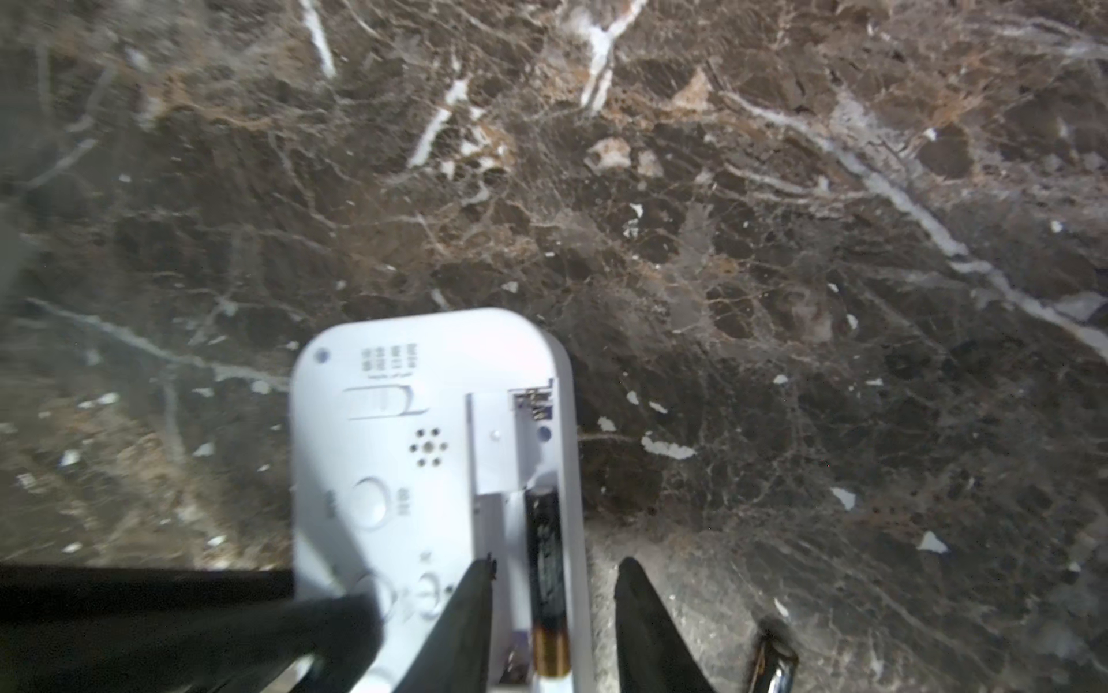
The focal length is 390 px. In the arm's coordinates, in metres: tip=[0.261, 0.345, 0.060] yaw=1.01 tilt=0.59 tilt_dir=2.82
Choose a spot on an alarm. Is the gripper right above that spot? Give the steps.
Alarm: pixel (388, 455)
Where the gripper would land: (552, 573)
Error right in the image ≈ -0.043 m
Error up in the image ≈ 0.026 m
Image right, in the arm's axes = (cos(yaw), sin(yaw)) = (cos(1.01), sin(1.01)) = (0.532, 0.847)
Image up, in the arm's axes = (-sin(yaw), cos(yaw)) = (-0.847, 0.532)
Move = error right × image right + error up × image up = -0.043 × (0.532, 0.847) + 0.026 × (-0.847, 0.532) = (-0.045, -0.023) m
New position = tip + move = (0.261, 0.345) + (-0.045, -0.023) = (0.216, 0.322) m
Distance to move = √((-0.045)² + (-0.023)²) = 0.051 m
Lined up (within 0.02 m)? 0.051 ≥ 0.02, so no
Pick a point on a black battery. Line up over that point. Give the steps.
Black battery: pixel (545, 540)
Where the gripper would land: (552, 573)
Error right in the image ≈ -0.001 m
Error up in the image ≈ 0.008 m
Image right, in the arm's axes = (cos(yaw), sin(yaw)) = (cos(1.01), sin(1.01)) = (0.532, 0.847)
Image up, in the arm's axes = (-sin(yaw), cos(yaw)) = (-0.847, 0.532)
Move = error right × image right + error up × image up = -0.001 × (0.532, 0.847) + 0.008 × (-0.847, 0.532) = (-0.007, 0.003) m
New position = tip + move = (0.261, 0.345) + (-0.007, 0.003) = (0.254, 0.348) m
Distance to move = √((-0.007)² + 0.003²) = 0.008 m
Lined up before moving (within 0.02 m)? 0.008 < 0.02, so yes
